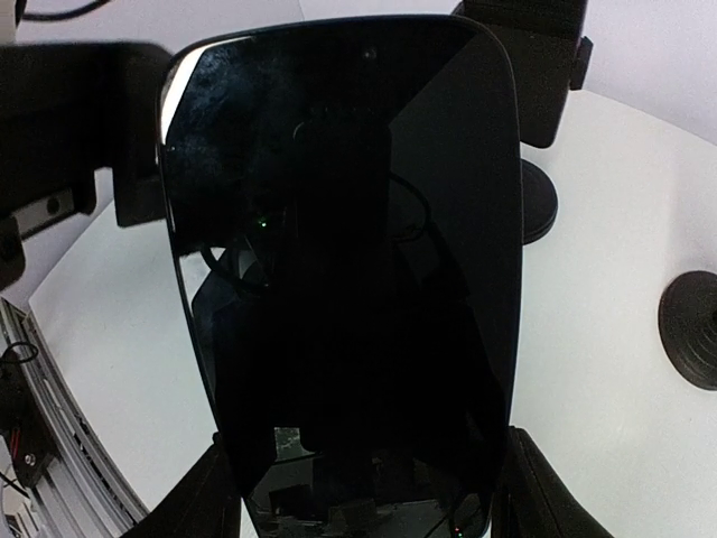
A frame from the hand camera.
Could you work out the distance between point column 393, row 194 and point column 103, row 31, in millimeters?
579
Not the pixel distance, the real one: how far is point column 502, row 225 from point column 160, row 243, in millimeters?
443
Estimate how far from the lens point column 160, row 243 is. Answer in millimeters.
431
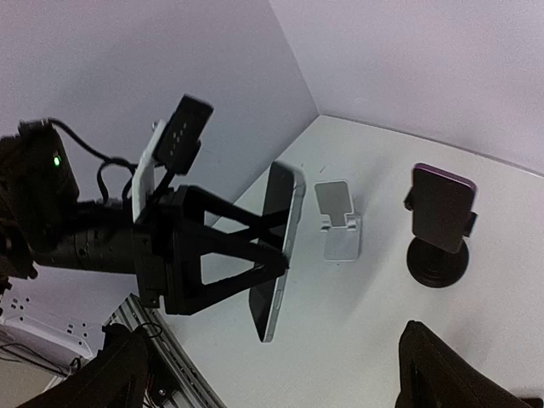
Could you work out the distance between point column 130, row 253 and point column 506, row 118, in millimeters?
651
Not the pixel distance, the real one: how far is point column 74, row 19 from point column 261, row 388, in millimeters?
739
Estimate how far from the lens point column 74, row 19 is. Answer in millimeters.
383
